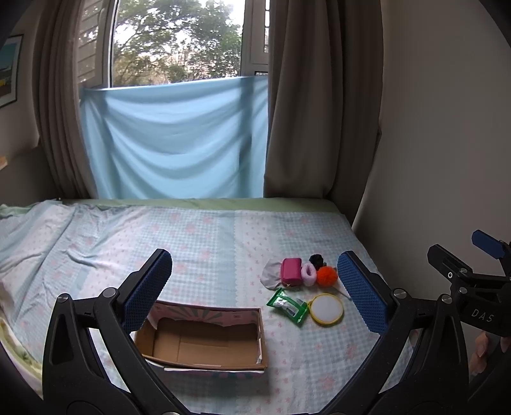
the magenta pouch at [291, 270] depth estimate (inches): 24.0
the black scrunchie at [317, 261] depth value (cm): 64.3
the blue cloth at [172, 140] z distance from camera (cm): 105.6
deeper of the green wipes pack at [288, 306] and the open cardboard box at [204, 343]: green wipes pack
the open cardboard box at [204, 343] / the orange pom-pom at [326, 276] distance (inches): 16.7
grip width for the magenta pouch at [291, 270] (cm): 6.8
